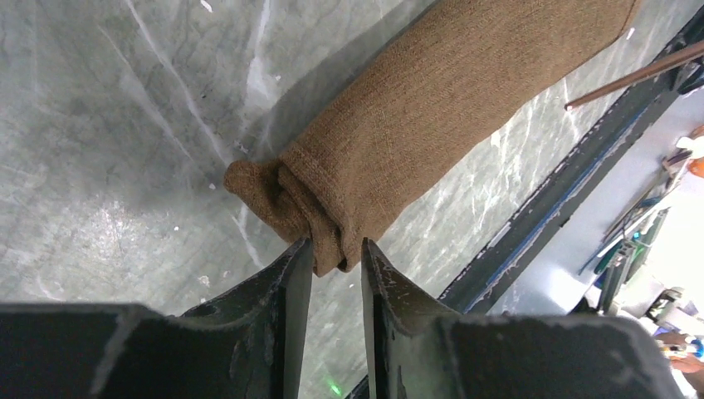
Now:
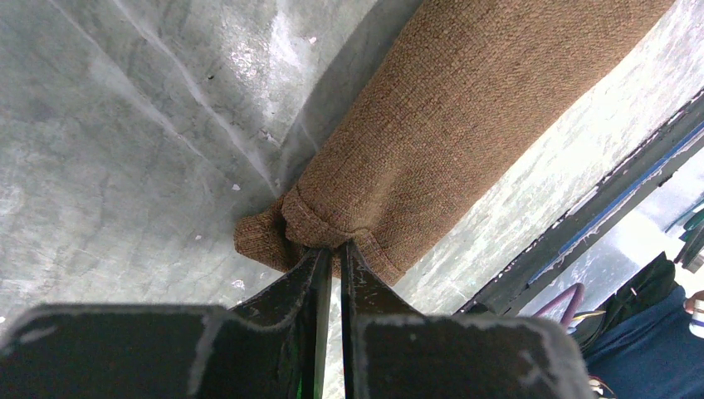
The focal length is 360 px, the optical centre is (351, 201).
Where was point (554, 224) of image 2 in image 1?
[479, 255]
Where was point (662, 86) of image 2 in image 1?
[543, 141]
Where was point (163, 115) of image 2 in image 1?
[165, 120]
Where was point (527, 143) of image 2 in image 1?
[437, 163]
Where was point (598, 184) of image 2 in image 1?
[510, 220]
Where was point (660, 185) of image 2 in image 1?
[562, 226]
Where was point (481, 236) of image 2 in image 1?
[415, 259]
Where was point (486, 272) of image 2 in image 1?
hidden
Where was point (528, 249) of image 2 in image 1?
[459, 278]
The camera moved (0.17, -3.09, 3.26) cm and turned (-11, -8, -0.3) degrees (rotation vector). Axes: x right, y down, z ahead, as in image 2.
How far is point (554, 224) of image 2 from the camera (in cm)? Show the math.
Same point in image 1: (479, 255)
Lens distortion: small
Corrected for the turn = (479, 255) rotated by (11, 8, 0.3) degrees = (537, 187)
Shift in y = 187 - 224 = -37 px
Pixels from centre = 187 - 201 = -14 px
Depth = (focal length * move down - pixels from centre * move ahead) / shift = (360 * (-3.09) - (-14) * 3.26) / (-37) = (-1112.4 - (-45.64)) / (-37) = -1066.76 / (-37) = 28.8 cm
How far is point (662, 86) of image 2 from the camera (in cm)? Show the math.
Same point in image 1: (543, 141)
Lens distortion: small
Corrected for the turn = (543, 141) rotated by (11, 8, 0.3) degrees = (627, 58)
Shift in x = 627 - 662 = -35 px
Pixels from centre = 627 - 351 = 276 px
Depth = (focal length * move right - pixels from centre * move ahead) / shift = (360 * 0.17 - 276 * 3.26) / (-35) = (61.2 - 899.76) / (-35) = -838.56 / (-35) = 24.0 cm
